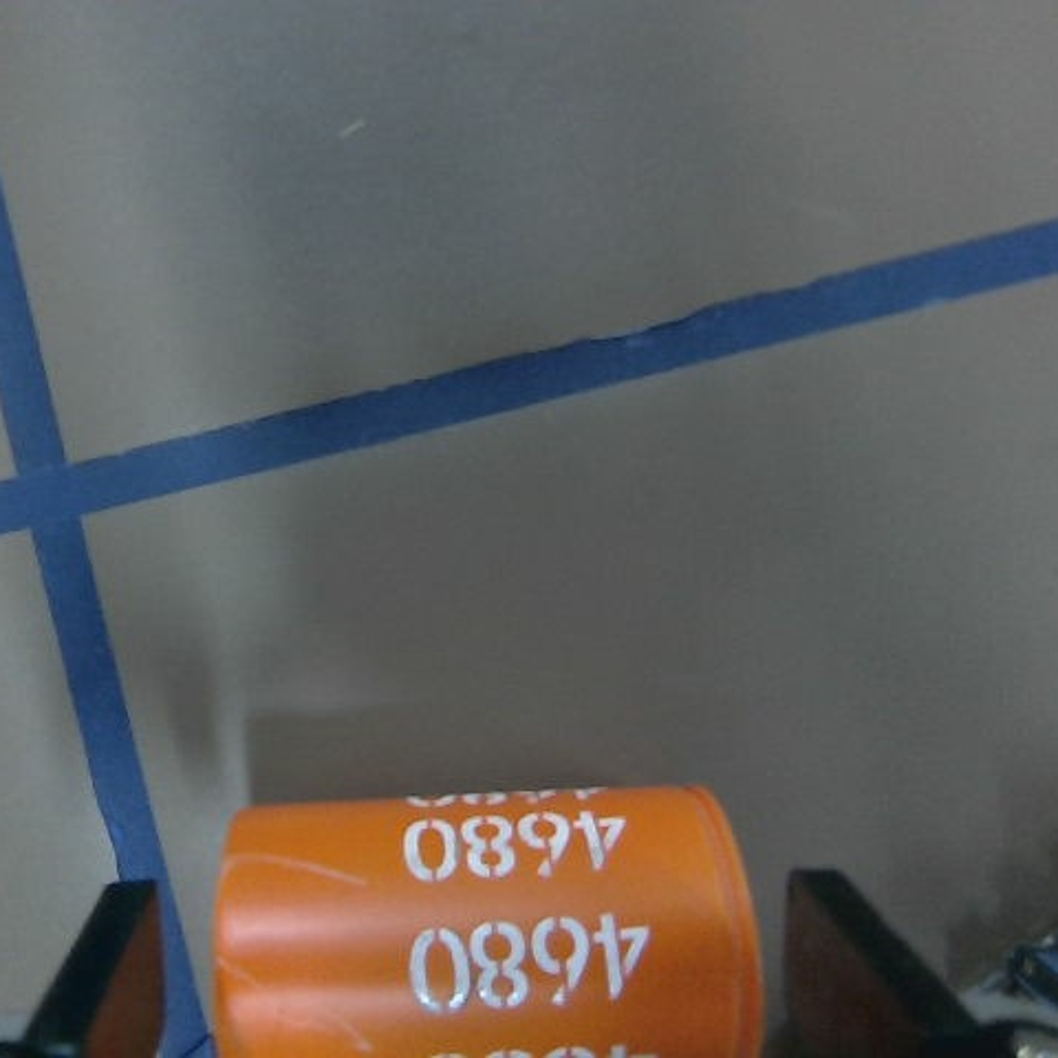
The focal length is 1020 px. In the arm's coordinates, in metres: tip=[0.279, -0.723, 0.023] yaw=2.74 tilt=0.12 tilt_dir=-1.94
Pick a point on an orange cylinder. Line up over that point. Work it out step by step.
Orange cylinder: at (538, 924)
Spot straight below the gripper: (464, 899)
Offset right in the picture ≈ 0.010 m
Offset up in the picture ≈ 0.000 m
Picture right, in the arm's axes = (cos(yaw), sin(yaw)) = (cos(2.74), sin(2.74)) = (-0.920, 0.391)
Picture up, in the arm's axes = (-sin(yaw), cos(yaw)) = (-0.391, -0.920)
Move = offset right · picture right + offset up · picture up = 0.010 · (-0.920, 0.391) + 0.000 · (-0.391, -0.920) = (-0.009, 0.004) m
Target = tip + move = (0.279, -0.723) + (-0.009, 0.004) = (0.270, -0.719) m
Length of the move = √((-0.009)² + 0.004²) = 0.010 m
Lined up to begin with (within 0.02 m)? 0.010 < 0.02, so yes
